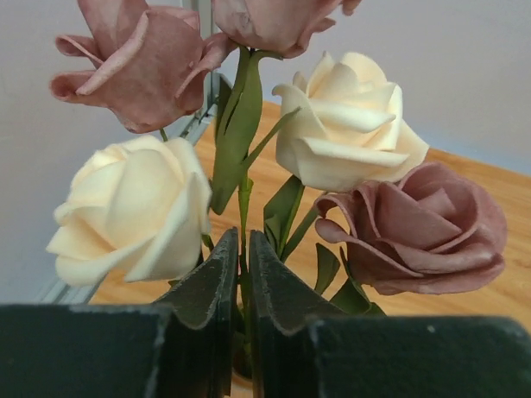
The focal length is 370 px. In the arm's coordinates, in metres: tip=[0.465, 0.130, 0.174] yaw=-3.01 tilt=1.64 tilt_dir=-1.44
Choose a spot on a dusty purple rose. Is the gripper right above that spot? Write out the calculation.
Dusty purple rose: at (426, 238)
Going straight down, the gripper lands at: (245, 237)
Offset right in the image ≈ 0.045 m
Offset up in the image ≈ -0.031 m
Image right, in the arm's axes = (cos(yaw), sin(yaw)) = (cos(-3.01), sin(-3.01)) = (-0.991, -0.131)
Image up, in the arm's axes = (-sin(yaw), cos(yaw)) = (0.131, -0.991)
Move = offset right × image right + offset up × image up = 0.045 × (-0.991, -0.131) + (-0.031) × (0.131, -0.991) = (-0.049, 0.025) m
Target = tip + move = (0.465, 0.130) + (-0.049, 0.025) = (0.416, 0.155) m
Distance to move = √((-0.049)² + 0.025²) = 0.055 m
Lined up (within 0.02 m)? 0.055 ≥ 0.02, so no
